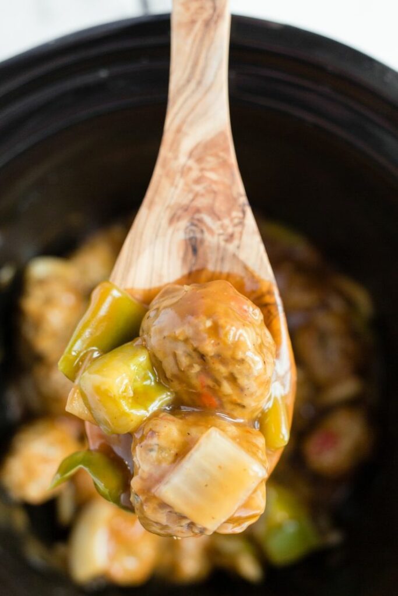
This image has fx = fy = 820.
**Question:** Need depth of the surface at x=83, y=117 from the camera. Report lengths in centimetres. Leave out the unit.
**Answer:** 21.8

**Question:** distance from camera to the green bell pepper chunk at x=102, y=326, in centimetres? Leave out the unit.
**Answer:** 18.5

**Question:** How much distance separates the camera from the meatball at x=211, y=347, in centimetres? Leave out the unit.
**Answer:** 16.9

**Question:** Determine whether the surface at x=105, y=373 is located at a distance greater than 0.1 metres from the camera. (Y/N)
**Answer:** Y

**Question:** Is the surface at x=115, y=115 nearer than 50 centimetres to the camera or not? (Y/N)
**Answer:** Y

